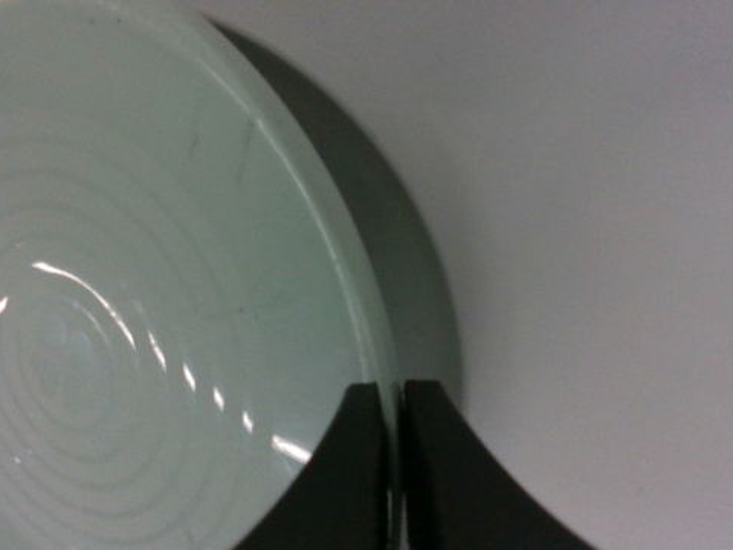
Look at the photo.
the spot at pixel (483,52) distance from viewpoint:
17 centimetres
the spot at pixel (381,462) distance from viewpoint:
10 centimetres
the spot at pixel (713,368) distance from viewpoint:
18 centimetres
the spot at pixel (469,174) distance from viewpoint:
18 centimetres
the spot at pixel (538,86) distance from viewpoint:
17 centimetres
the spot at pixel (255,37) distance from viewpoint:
18 centimetres
